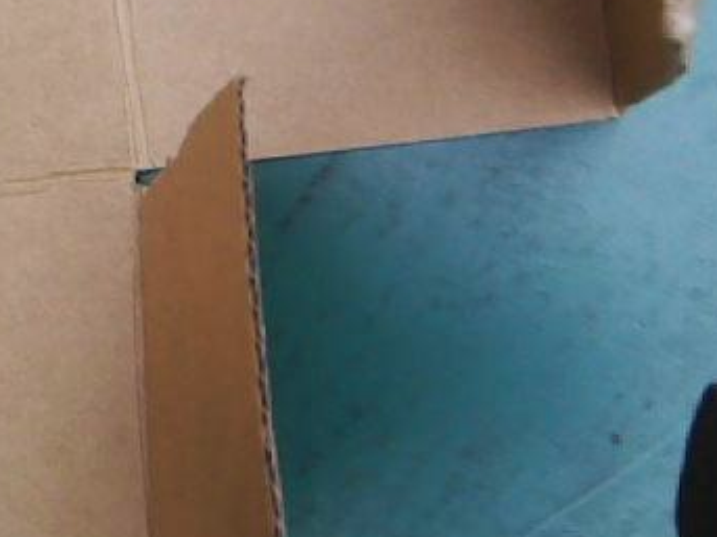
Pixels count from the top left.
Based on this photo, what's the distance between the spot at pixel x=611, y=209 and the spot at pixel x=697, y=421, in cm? approximately 9.8 centimeters
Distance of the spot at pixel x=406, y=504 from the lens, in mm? approximately 221 millimeters
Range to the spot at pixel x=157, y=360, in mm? approximately 203 millimeters
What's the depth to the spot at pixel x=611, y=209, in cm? approximately 21.6 centimeters
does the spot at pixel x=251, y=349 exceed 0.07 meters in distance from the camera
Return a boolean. true
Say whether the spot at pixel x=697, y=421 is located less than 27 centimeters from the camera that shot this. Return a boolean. true
